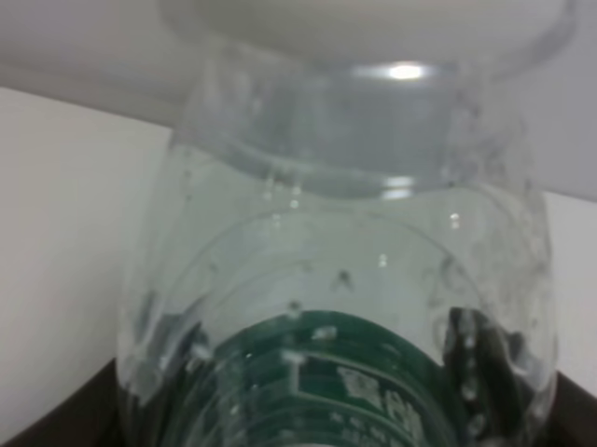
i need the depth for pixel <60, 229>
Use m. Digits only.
0.240
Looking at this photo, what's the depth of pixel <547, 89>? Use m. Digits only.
0.268
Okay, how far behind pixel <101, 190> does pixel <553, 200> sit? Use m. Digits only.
0.040
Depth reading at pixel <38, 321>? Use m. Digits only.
0.203
